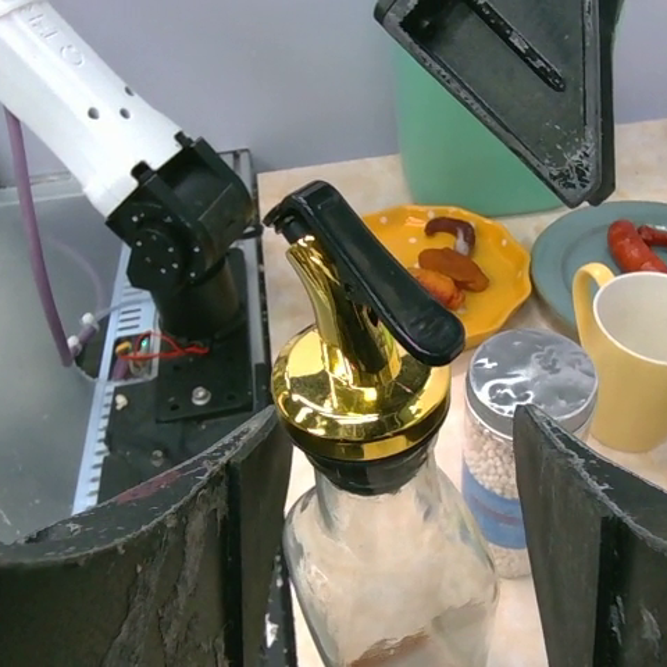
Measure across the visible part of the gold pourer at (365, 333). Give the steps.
Actual size ~ 4.2 cm
Edges: (362, 222), (370, 460)
Apparent size = sqrt((370 - 362)**2 + (460 - 222)**2) = 238 px
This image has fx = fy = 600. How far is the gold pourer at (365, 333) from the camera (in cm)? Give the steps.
Depth = focal length * actual size / apparent size = 600 * 4.2 / 238 = 10.6 cm
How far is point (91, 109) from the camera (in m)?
0.368
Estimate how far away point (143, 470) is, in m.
0.400
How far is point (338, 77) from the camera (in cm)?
69.0
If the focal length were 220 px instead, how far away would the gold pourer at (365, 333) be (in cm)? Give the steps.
Depth = focal length * actual size / apparent size = 220 * 4.2 / 238 = 3.9 cm
